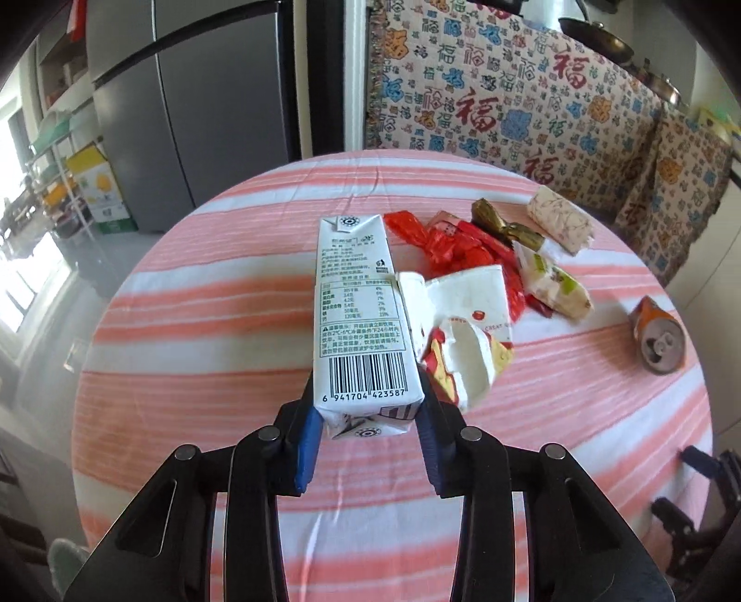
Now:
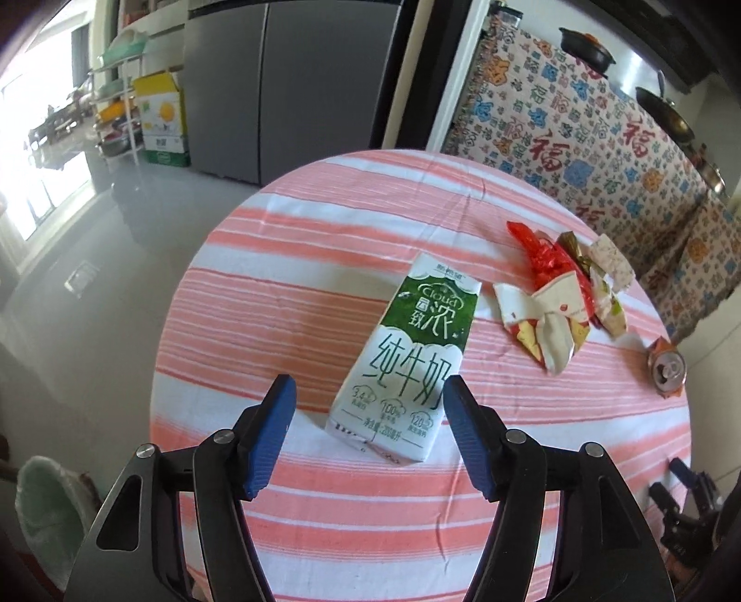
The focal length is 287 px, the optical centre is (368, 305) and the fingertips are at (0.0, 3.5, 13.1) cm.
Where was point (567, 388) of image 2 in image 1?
[495, 427]
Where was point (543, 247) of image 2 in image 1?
[436, 236]
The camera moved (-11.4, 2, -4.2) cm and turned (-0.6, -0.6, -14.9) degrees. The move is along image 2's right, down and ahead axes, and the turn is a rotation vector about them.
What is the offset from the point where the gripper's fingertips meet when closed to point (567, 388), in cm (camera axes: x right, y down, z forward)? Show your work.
Match in image 1: (495, 427)
Lens distortion: too large to triangulate
Estimated depth ≈ 19.1 cm
Right of the camera ≈ 16.8 cm
Down from the camera ≈ 7.0 cm
From the fingertips = (right, down, depth) - fingertips = (16.8, 7.0, 19.1) - (0.0, 3.5, 13.1) = (16.8, 3.5, 6.0) cm
Is that point where the fingertips would close? no
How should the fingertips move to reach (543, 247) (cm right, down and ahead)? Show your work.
Match in image 1: (436, 236)
Lens distortion: too large to triangulate
Estimated depth ≈ 24.5 cm
Right of the camera ≈ 17.6 cm
Down from the camera ≈ -5.8 cm
From the fingertips = (right, down, depth) - fingertips = (17.6, -5.8, 24.5) - (0.0, 3.5, 13.1) = (17.6, -9.3, 11.4) cm
Is that point where the fingertips would close? no
